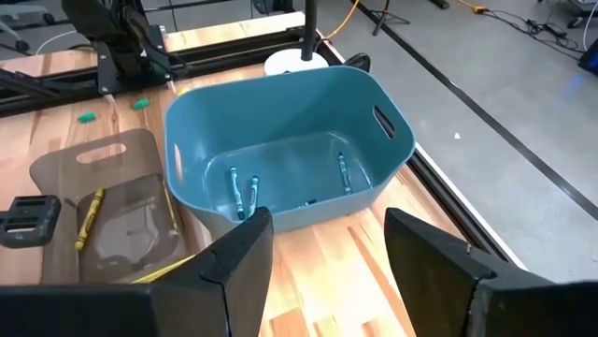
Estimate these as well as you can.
the surface at x=112, y=157 camera distance (centimeters): 40
Euclidean the surface at x=245, y=112–the surface at x=64, y=78 (centimeters): 39
camera range to the surface at x=377, y=25 (centimeters): 244
the surface at x=333, y=49 depth estimate (centimeters): 66
